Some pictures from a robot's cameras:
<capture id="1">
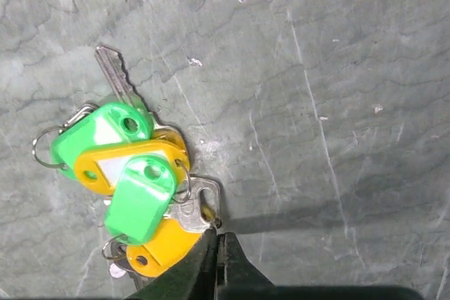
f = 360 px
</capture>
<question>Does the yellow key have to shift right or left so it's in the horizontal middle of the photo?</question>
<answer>Right</answer>
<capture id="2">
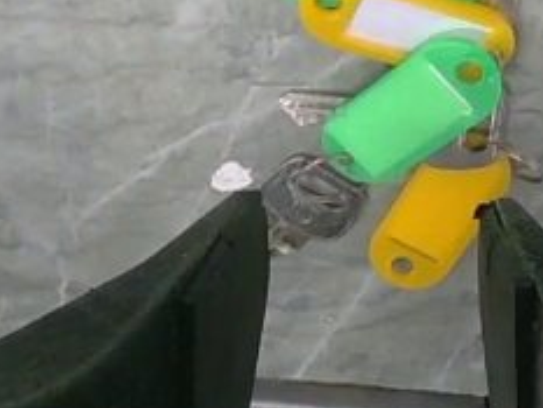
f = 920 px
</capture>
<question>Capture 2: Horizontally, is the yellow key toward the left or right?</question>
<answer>Right</answer>
